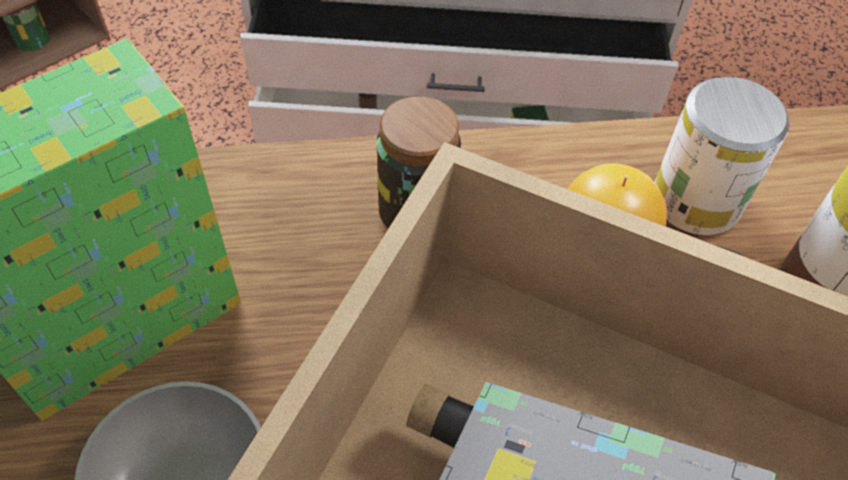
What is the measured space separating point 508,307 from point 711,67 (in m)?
1.478

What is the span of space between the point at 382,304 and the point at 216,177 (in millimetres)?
243

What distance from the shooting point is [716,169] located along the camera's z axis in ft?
2.008

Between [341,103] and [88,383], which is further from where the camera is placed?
[341,103]

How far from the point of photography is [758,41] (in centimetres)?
196.6

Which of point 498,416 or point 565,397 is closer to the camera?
point 498,416

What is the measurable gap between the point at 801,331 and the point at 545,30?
4.060 feet

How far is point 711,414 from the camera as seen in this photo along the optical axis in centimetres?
58.6

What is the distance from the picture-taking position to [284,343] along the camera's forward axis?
2.009ft

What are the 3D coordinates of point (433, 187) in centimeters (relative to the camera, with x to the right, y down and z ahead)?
(0.6, -3.4, 54.7)

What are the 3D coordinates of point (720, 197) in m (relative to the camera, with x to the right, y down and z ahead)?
(0.224, -0.032, 0.634)

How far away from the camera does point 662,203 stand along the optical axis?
62.1cm

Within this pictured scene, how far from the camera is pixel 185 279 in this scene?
22.29 inches

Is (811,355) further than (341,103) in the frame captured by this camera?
No

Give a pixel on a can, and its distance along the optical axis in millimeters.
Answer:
(720, 154), 600 millimeters

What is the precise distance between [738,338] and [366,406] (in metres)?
0.257

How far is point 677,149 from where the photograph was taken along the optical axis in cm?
63.5

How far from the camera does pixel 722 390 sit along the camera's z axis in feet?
1.958
